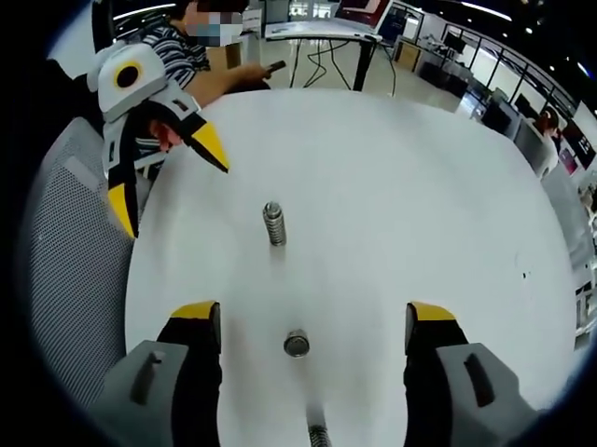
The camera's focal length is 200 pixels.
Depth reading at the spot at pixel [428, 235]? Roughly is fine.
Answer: 0.20 metres
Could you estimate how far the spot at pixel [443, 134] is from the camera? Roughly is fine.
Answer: 0.33 metres
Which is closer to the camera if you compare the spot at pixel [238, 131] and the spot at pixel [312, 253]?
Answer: the spot at pixel [312, 253]
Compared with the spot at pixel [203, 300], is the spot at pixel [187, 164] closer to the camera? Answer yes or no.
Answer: no
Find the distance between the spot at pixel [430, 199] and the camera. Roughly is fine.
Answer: 0.23 metres
